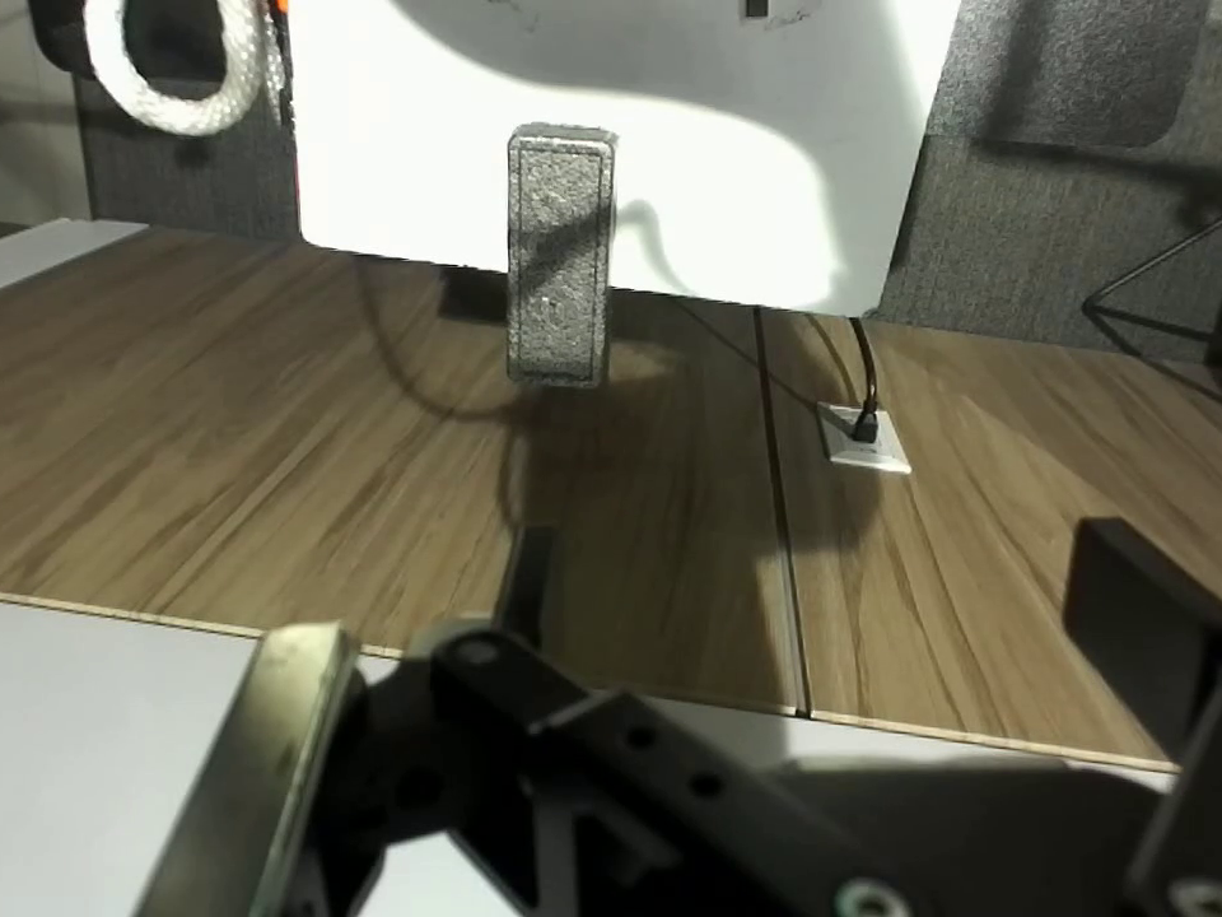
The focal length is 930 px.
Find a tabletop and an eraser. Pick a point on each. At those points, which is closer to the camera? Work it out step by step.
Tabletop: pixel (654, 493), depth: about 82.6 cm
Eraser: pixel (561, 263), depth: about 43.5 cm
Compare the depths: 43.5 < 82.6
Answer: eraser
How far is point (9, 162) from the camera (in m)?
1.432
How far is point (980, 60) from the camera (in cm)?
46.3
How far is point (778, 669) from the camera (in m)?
0.626
